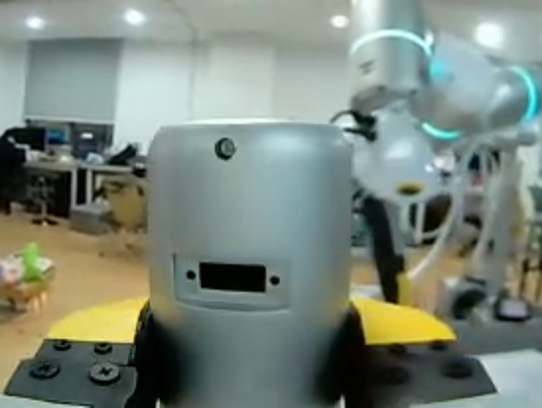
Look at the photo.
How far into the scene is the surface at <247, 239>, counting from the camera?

0.080 m

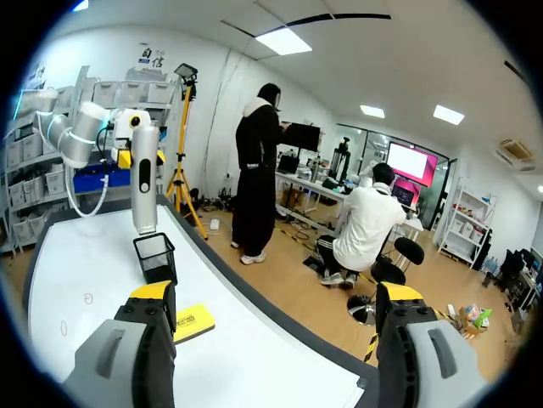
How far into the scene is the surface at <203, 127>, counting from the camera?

2.384 m

